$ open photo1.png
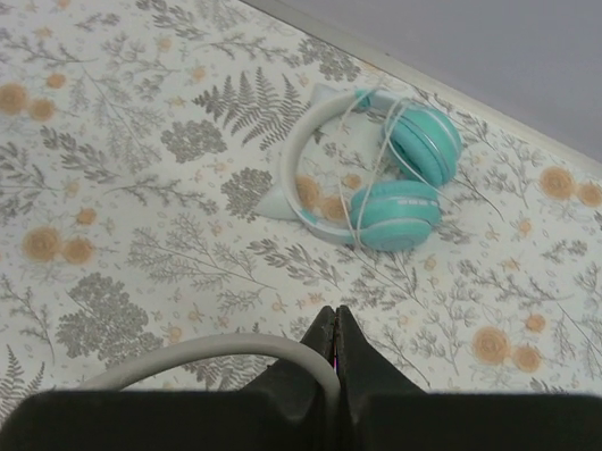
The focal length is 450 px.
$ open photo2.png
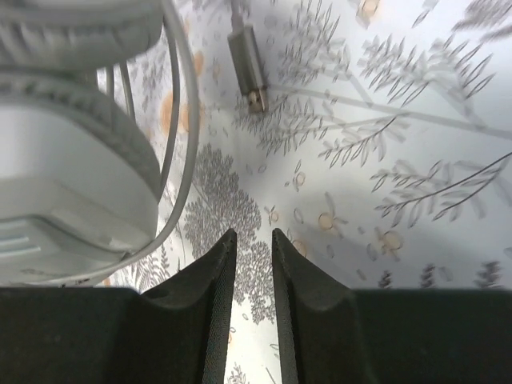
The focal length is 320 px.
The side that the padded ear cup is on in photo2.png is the left.
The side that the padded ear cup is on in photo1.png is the right.
